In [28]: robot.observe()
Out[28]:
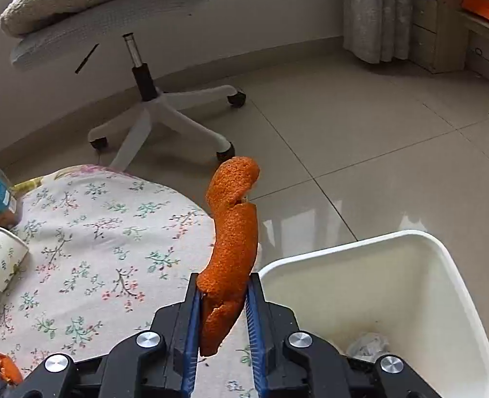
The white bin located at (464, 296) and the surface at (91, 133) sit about 44.5 inches from each other.
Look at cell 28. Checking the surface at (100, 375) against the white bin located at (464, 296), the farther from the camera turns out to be the white bin located at (464, 296).
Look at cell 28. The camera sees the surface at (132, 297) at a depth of 11.7 inches.
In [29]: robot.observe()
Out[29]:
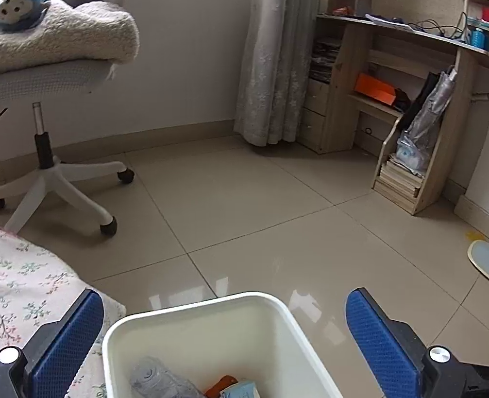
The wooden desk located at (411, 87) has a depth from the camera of 49.8 inches.
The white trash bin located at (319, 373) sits 11.0 inches from the camera.
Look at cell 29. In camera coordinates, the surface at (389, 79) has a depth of 53.7 inches.
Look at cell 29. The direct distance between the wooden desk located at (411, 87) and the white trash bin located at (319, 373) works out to 57.4 inches.
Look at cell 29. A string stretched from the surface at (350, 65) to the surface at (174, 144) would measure 38.6 inches.
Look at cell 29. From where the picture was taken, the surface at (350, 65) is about 52.8 inches away.
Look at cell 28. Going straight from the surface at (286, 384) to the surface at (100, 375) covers 2.0 inches.
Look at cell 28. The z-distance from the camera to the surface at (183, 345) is 3.0 inches.
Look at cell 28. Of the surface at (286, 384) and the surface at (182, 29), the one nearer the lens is the surface at (286, 384).
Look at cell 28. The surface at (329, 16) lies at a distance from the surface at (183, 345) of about 60.8 inches.
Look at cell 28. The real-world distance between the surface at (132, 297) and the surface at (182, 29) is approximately 45.6 inches.
